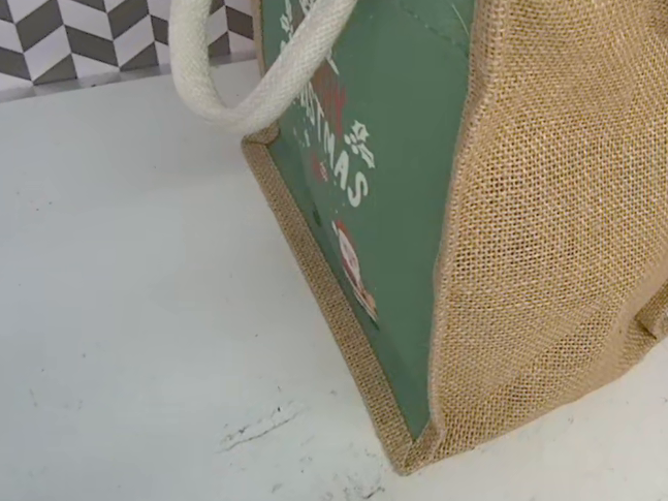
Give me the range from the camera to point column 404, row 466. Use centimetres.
34.3
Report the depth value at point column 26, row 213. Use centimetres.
45.4
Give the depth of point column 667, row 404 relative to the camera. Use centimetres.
36.1
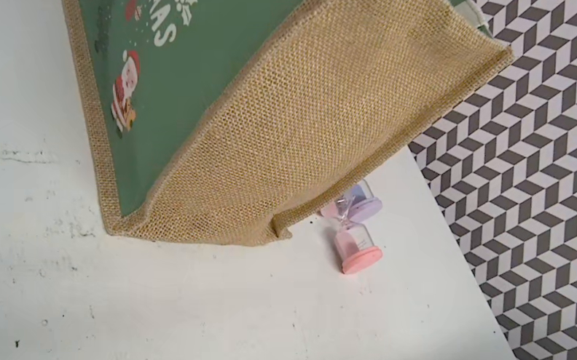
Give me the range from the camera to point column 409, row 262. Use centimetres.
61.1
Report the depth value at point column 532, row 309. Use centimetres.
73.3
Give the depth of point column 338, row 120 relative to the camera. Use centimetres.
31.9
